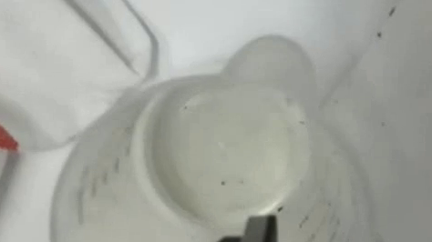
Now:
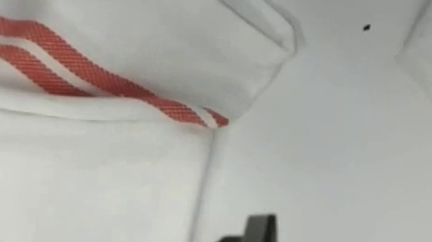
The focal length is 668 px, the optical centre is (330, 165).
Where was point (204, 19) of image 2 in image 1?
out of view
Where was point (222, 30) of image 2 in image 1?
[38, 16]
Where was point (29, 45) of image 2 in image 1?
out of view
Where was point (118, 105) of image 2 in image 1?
out of view
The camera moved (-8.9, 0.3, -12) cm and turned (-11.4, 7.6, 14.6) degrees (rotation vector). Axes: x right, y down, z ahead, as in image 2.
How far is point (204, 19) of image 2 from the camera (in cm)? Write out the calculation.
In image 1: out of view, so can't triangulate
Estimated depth ≈ 31.0 cm
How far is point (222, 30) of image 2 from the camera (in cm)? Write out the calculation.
In image 1: (38, 16)
Lens distortion: small
Corrected for the turn = (38, 16) rotated by (11.4, -7.6, -14.6) degrees = (-147, -44)
Parallax in x = -147 − 222 = -369 px
Pixels from centre = -147 − 330 = -477 px
Depth = (focal length × move right − pixels from centre × move ahead) ÷ parallax = (668 × (-8.9) − (-477) × (-12)) ÷ (-369) = (-5945.2 − 5724) ÷ (-369) = -11669.2 ÷ (-369) = 31.6 cm
